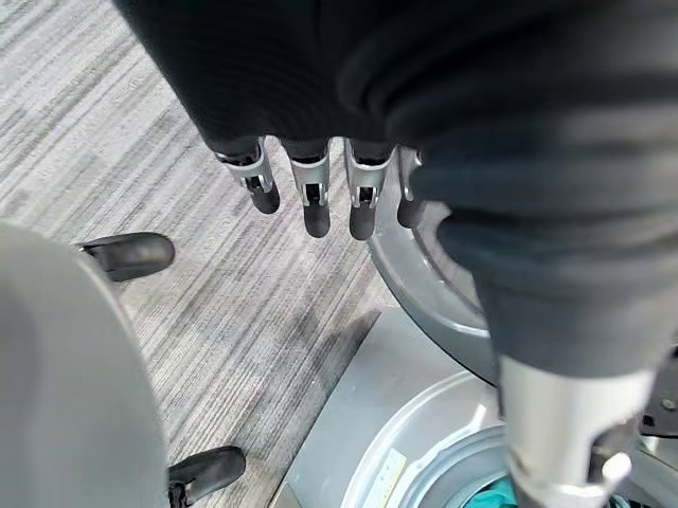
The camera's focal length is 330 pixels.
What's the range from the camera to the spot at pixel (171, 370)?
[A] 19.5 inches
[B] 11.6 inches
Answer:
A
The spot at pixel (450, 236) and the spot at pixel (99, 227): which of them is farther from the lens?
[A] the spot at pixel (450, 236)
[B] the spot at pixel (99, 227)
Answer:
B
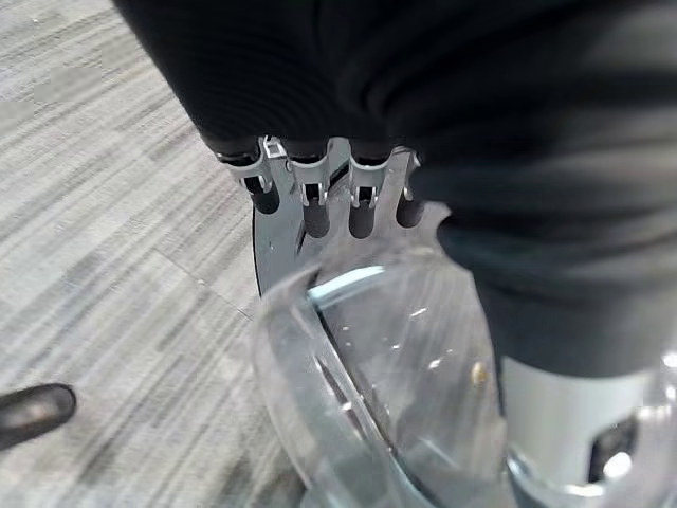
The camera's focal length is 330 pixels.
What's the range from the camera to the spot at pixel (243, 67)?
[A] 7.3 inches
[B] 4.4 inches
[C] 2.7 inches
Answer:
C
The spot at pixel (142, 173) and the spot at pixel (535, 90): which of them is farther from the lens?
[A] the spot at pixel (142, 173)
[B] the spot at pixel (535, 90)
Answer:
A
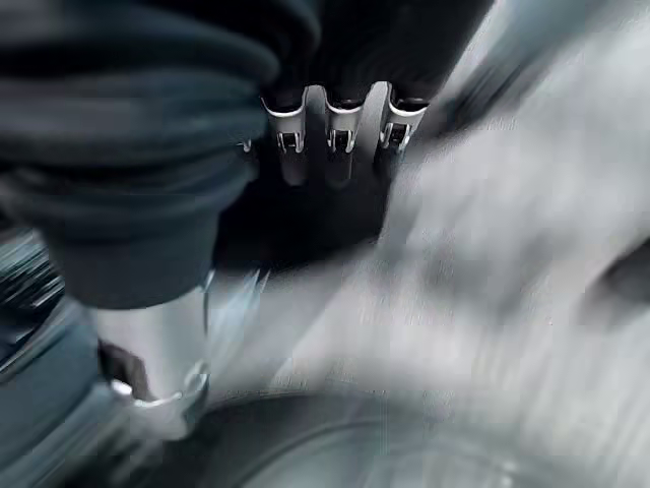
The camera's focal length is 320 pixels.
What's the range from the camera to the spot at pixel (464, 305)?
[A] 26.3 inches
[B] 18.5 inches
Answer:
B
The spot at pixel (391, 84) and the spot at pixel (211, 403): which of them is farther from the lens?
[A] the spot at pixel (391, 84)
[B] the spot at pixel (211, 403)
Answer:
B
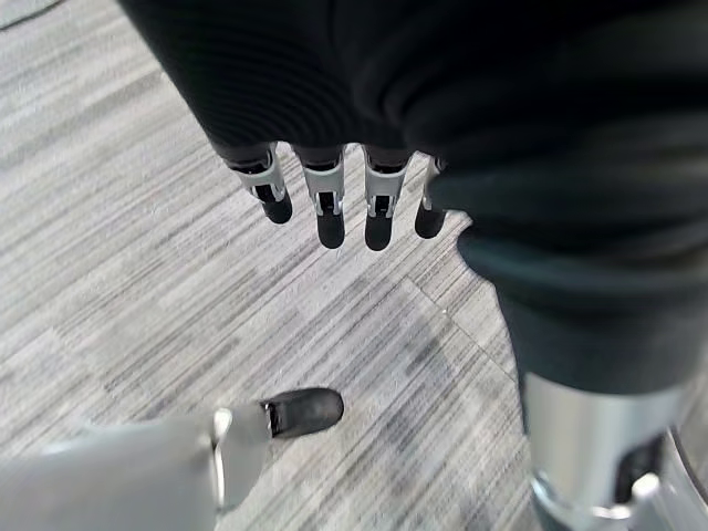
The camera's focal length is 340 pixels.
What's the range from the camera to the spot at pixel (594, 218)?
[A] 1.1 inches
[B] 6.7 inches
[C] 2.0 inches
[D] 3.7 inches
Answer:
C
